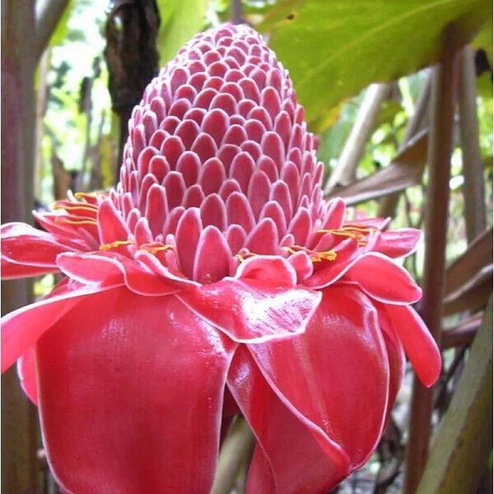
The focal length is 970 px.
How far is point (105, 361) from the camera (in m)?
0.28
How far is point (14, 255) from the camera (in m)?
0.32
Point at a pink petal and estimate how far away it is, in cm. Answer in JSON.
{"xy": [334, 373], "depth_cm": 29.0}
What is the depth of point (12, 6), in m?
0.42
